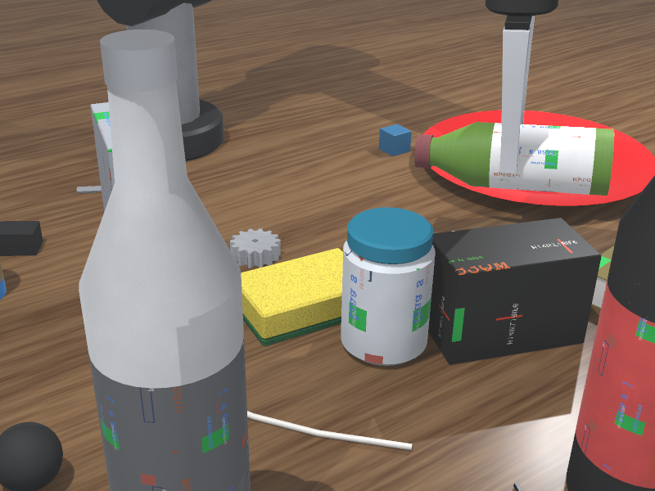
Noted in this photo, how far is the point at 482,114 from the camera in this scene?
106.1cm

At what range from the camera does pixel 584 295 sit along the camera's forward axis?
2.139 feet

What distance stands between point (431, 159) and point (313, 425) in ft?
0.94

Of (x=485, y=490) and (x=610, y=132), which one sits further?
(x=610, y=132)

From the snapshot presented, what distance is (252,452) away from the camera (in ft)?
1.86

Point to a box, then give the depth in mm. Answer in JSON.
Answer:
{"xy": [511, 290], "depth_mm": 630}

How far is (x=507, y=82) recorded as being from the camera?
26.70 inches

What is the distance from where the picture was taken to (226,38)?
1390 mm

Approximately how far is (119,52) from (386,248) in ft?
0.97

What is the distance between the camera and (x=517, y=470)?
55.6cm

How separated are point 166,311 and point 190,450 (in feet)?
0.27

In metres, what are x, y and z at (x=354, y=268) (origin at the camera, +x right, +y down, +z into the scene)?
(0.020, 0.017, 0.614)

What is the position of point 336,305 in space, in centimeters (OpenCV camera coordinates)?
(0.8, 4.8, 68.5)

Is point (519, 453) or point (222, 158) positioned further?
point (222, 158)

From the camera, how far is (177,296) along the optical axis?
1.229 ft

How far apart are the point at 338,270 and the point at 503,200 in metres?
0.26

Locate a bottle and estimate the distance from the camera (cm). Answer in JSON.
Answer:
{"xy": [162, 296], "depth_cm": 37.3}

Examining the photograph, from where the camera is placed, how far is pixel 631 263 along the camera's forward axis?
44.3 centimetres

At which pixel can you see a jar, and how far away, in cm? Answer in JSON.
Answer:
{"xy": [386, 286], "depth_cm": 60.7}

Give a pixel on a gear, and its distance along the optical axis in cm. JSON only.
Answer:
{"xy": [255, 248], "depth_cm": 77.0}
